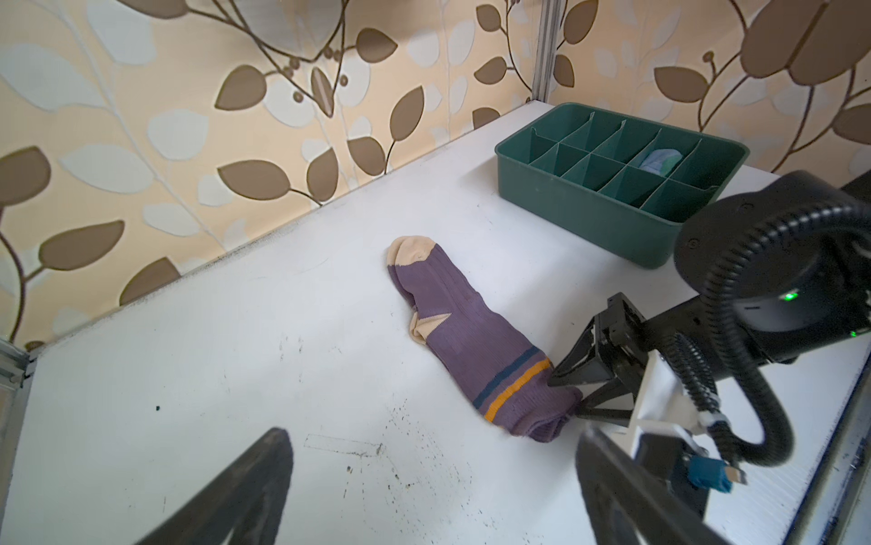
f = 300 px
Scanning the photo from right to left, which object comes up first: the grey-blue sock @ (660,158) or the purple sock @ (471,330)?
the grey-blue sock
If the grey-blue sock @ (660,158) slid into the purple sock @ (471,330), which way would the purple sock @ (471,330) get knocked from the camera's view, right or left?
left
